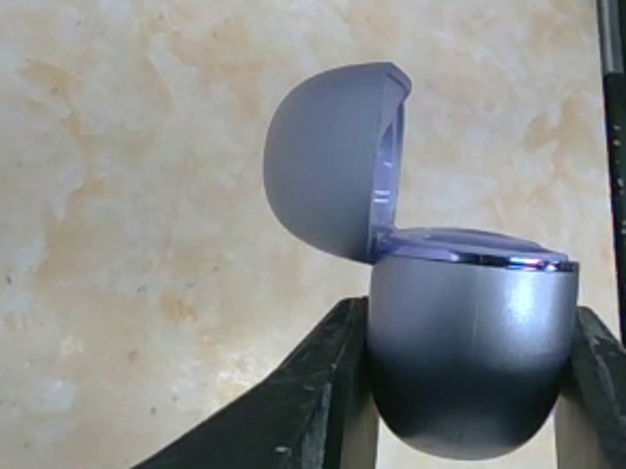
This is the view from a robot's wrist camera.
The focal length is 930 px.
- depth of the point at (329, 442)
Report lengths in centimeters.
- Maybe 9.0 cm.
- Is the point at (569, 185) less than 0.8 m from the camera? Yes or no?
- yes
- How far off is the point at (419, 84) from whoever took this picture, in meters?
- Around 0.466 m.
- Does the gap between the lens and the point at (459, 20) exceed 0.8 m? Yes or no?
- no
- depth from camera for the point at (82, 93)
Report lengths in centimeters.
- 40.6 cm.
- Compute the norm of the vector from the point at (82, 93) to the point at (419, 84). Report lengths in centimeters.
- About 16.1 cm.
